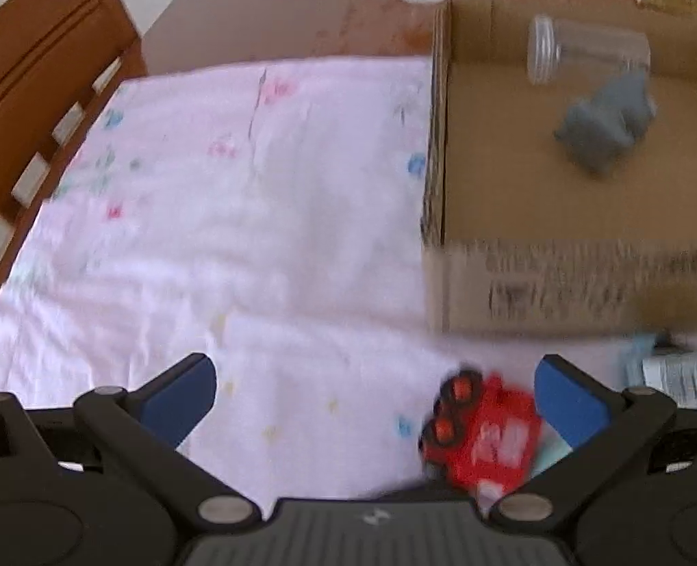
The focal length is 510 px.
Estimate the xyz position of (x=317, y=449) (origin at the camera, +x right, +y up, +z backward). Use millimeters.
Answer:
(-15, -80, -236)

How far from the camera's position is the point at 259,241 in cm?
30.6

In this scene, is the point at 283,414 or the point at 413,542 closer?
the point at 413,542

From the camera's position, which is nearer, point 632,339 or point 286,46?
point 632,339

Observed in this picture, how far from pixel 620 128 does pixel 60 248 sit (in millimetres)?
380

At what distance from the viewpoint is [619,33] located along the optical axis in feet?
0.990

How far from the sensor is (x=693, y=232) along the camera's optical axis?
0.843 ft

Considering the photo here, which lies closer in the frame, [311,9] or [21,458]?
[21,458]

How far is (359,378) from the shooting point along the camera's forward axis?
0.829 ft

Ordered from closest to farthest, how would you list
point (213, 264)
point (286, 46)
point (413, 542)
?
1. point (413, 542)
2. point (213, 264)
3. point (286, 46)

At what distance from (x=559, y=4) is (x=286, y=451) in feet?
1.159

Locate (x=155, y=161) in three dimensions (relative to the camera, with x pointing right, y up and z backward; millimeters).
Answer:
(-151, 91, -368)

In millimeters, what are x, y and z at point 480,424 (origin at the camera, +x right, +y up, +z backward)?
(55, -61, -206)

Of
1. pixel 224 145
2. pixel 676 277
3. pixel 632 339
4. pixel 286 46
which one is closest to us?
pixel 676 277

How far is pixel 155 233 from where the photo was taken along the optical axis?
324mm

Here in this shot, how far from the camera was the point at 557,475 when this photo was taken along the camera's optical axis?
0.068 meters

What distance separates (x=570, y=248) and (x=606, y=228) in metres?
0.100

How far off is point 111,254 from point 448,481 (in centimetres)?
25.4

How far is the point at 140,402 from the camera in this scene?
0.104 meters

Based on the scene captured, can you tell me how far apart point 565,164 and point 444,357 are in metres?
0.152

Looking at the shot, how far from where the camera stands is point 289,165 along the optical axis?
34.2cm

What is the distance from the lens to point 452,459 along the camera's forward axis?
20.2 cm

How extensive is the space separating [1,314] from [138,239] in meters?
0.119
